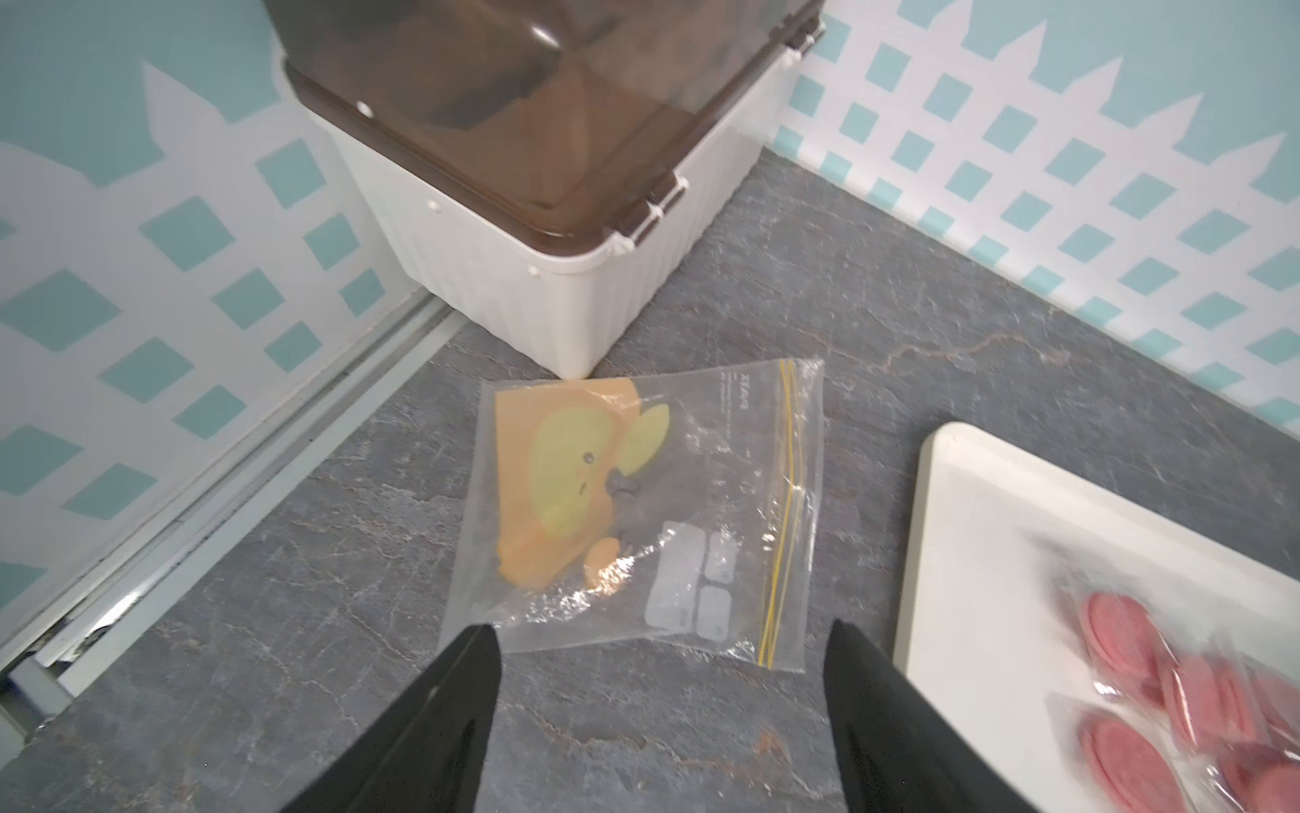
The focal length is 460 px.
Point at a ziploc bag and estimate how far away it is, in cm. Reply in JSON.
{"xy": [638, 526], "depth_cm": 28.6}
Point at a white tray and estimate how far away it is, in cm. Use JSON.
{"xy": [986, 650], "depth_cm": 28.0}
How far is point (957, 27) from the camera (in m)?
0.378
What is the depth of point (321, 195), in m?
0.282
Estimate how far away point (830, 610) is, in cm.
28.1
